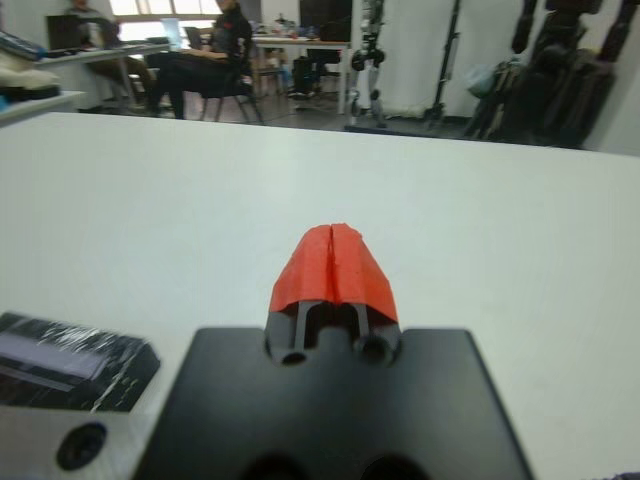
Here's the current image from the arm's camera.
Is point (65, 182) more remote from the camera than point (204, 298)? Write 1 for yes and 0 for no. 1
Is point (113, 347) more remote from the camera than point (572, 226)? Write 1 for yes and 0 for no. 0
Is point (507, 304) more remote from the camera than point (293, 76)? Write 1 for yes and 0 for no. 0
